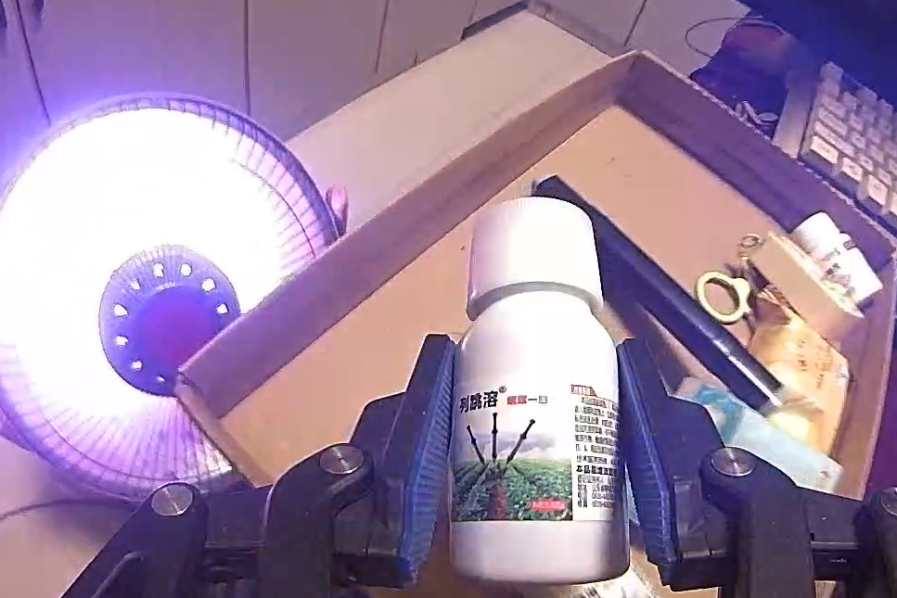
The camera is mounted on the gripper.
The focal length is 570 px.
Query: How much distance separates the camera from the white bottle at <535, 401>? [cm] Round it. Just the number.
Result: 10
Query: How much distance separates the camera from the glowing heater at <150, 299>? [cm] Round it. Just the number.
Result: 46
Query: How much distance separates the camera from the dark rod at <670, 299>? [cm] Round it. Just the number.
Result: 22
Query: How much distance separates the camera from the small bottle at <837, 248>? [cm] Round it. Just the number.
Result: 28
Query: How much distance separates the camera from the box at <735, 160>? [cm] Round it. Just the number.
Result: 32
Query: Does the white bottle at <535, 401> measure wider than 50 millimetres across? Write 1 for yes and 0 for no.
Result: 0
